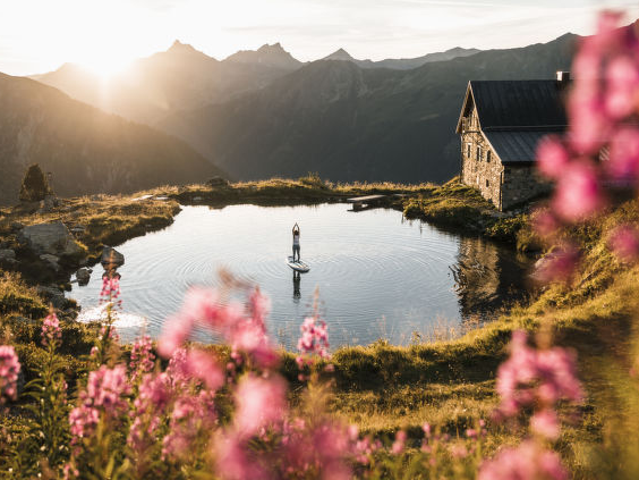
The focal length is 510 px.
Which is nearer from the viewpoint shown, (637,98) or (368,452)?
(637,98)

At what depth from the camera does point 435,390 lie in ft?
38.5

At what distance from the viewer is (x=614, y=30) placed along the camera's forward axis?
87.0 inches

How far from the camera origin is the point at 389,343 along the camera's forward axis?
15.6 meters

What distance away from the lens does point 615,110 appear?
2.12 m

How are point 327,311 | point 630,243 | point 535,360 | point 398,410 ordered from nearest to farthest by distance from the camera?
point 630,243, point 535,360, point 398,410, point 327,311

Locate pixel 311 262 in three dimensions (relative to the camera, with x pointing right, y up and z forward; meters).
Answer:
(-0.43, -1.11, 24.67)

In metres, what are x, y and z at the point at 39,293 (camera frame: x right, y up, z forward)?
(-11.46, -2.18, 20.22)

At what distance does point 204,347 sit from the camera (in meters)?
13.8

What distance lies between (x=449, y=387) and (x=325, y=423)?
8.46m

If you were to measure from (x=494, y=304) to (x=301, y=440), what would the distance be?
1640 cm

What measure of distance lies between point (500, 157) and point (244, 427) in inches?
1381

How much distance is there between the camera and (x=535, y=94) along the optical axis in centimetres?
4259

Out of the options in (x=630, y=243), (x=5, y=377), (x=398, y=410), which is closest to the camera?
(x=630, y=243)

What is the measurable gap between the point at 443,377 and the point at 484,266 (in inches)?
500

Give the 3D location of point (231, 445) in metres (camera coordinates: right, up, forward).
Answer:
(-0.64, -1.49, 3.65)

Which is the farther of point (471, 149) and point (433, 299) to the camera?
point (471, 149)

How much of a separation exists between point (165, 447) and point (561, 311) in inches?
580

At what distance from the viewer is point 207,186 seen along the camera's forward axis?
55.5 m

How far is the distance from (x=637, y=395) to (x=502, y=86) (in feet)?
145

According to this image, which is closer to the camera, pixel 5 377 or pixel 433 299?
pixel 5 377

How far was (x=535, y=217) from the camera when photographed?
27754 millimetres

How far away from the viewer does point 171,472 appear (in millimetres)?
4357
